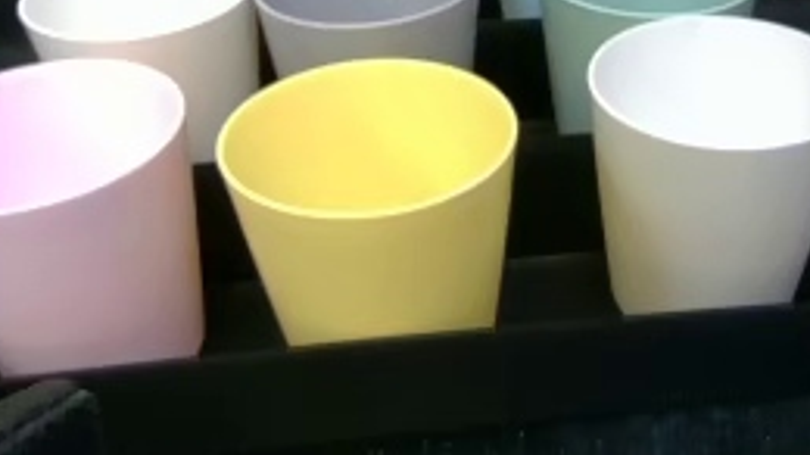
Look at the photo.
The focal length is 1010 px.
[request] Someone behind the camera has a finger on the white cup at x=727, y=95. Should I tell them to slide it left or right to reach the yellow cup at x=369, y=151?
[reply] Left.
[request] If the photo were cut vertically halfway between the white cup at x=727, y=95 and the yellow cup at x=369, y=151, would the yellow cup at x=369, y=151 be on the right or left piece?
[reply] Left.
